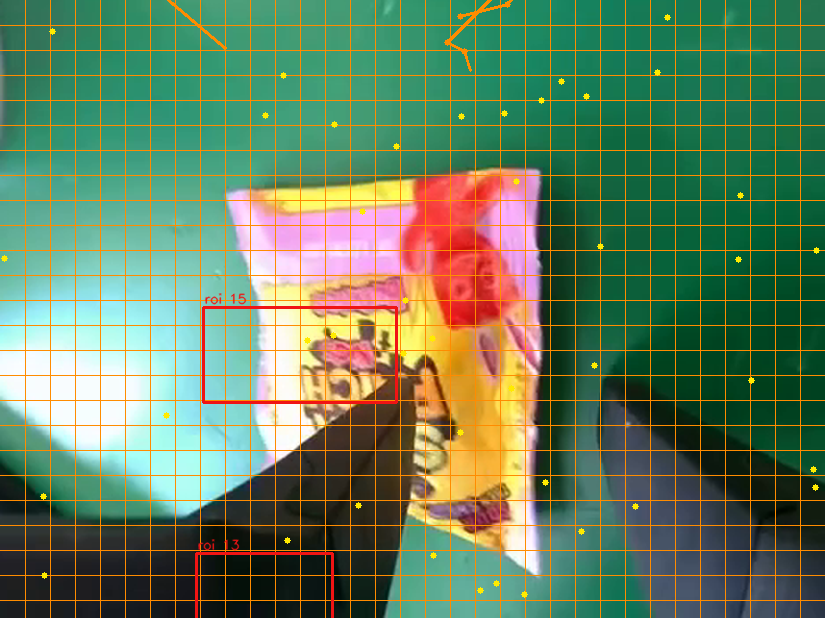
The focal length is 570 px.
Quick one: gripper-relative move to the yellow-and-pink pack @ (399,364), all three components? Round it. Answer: 2 cm to the left, 1 cm up, 0 cm forward
